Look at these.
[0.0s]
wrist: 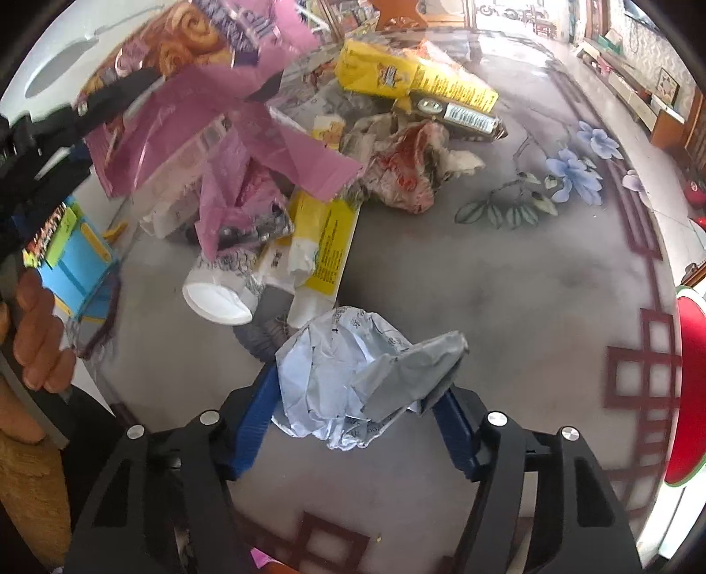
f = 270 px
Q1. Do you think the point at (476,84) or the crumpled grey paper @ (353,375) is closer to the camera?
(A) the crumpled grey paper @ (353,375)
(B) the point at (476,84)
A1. (A) the crumpled grey paper @ (353,375)

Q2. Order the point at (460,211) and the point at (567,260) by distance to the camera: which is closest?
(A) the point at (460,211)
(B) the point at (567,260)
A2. (B) the point at (567,260)

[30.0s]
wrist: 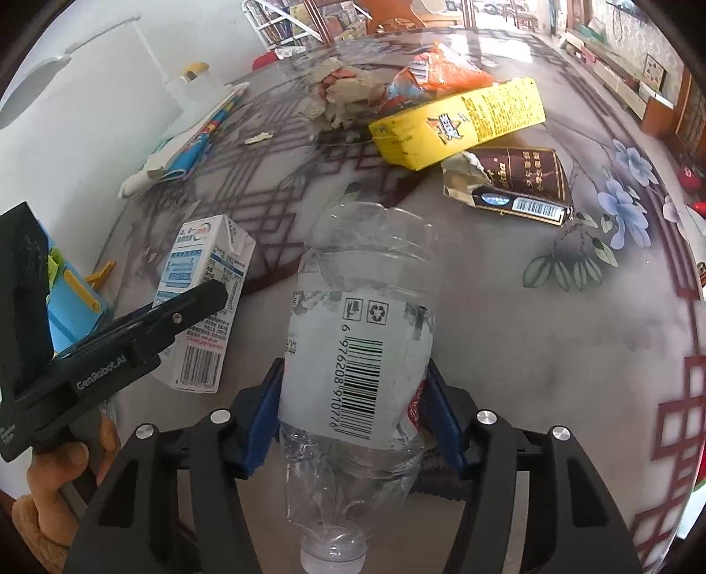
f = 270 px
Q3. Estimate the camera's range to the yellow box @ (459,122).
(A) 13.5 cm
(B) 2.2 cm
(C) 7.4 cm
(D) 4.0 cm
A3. (A) 13.5 cm

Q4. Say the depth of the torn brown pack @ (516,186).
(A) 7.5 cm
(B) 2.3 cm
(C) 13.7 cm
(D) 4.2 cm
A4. (C) 13.7 cm

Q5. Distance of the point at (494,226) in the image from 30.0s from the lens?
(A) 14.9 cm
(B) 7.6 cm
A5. (A) 14.9 cm

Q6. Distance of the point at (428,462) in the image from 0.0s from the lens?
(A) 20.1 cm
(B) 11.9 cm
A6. (B) 11.9 cm

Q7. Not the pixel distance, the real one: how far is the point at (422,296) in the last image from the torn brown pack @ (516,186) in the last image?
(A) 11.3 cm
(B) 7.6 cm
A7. (A) 11.3 cm

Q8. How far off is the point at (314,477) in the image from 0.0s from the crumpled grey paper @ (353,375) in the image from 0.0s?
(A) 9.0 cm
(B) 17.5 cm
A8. (A) 9.0 cm

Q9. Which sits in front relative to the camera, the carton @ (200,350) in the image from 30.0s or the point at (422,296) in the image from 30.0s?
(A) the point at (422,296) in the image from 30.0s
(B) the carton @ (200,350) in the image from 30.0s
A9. (A) the point at (422,296) in the image from 30.0s

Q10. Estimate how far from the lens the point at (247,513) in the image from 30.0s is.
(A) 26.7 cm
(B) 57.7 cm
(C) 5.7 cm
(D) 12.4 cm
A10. (D) 12.4 cm

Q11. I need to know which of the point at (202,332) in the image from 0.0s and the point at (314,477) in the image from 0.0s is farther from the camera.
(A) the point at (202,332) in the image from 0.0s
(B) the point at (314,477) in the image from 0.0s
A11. (A) the point at (202,332) in the image from 0.0s

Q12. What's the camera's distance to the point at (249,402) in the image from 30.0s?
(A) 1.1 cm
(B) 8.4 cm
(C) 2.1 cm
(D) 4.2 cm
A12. (B) 8.4 cm

